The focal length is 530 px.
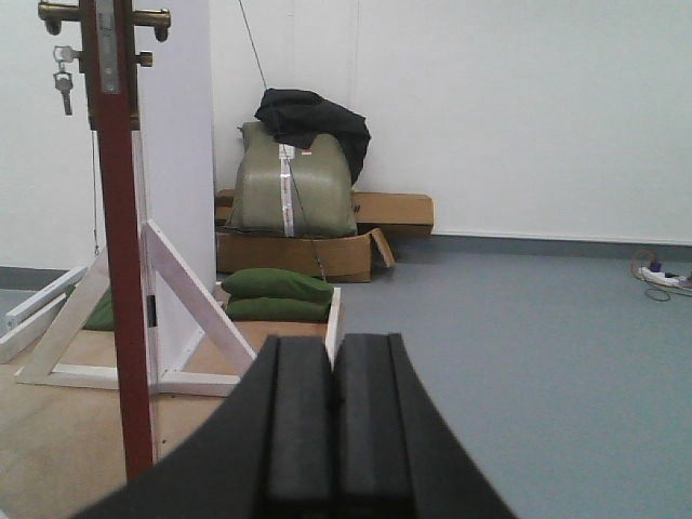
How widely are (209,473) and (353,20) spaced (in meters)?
3.036

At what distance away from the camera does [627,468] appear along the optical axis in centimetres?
147.2

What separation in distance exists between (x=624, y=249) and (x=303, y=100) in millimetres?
2031

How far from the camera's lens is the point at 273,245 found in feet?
8.642

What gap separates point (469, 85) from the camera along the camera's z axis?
2917 millimetres

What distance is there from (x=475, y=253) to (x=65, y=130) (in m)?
2.251

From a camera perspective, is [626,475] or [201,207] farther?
[201,207]

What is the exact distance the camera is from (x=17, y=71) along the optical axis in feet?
7.702

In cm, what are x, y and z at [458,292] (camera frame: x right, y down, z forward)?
(61.8, 27.6, 261.1)

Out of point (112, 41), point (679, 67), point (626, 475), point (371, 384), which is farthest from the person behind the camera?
point (679, 67)

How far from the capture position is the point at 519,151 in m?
3.007

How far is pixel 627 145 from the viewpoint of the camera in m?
2.961

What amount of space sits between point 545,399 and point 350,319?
0.842 meters

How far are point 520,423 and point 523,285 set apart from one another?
1.162 meters

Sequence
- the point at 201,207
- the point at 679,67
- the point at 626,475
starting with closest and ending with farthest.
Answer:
the point at 626,475 → the point at 201,207 → the point at 679,67

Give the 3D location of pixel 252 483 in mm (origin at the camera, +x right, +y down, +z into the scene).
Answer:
(-11, 33, 72)

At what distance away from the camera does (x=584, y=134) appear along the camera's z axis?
2955 mm

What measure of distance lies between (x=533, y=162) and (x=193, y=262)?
2005 mm

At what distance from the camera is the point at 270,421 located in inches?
3.48

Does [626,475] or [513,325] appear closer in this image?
[626,475]

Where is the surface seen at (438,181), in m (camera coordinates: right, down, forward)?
(0.612, -0.317, 3.085)

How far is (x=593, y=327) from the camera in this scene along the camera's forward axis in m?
2.281

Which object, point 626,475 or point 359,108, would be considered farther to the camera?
point 359,108
